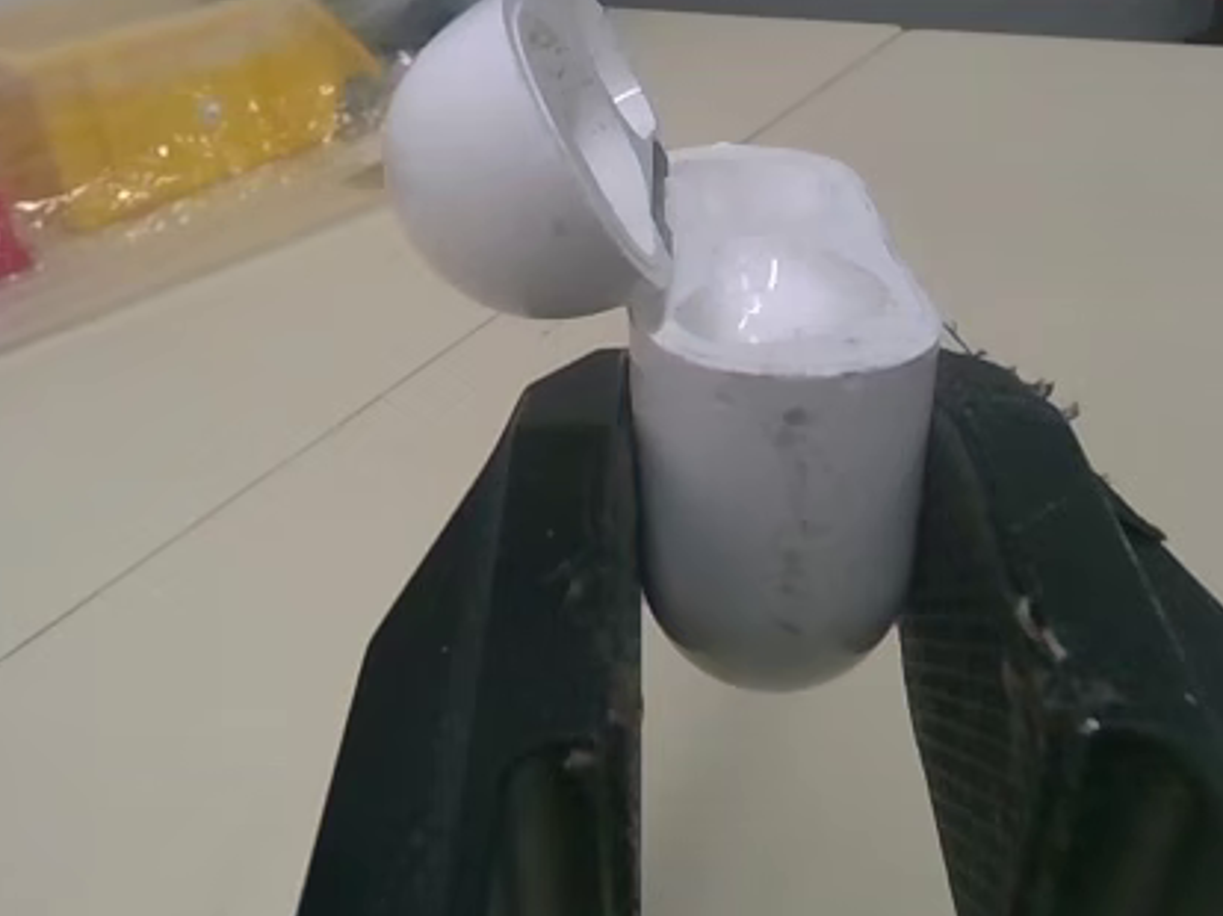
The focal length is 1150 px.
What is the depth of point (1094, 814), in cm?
6.0
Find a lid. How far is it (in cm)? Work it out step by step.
Position in the image: (524, 158)
Endpoints: (458, 22), (597, 313)
Apparent span = sqrt((597 - 458)^2 + (313 - 22)^2) = 322 px
Actual span: about 2.1 cm
Depth = focal length * actual span / apparent span = 1150 * 2.1 / 322 = 7.5 cm
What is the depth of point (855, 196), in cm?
9.0
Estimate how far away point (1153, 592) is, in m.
0.06
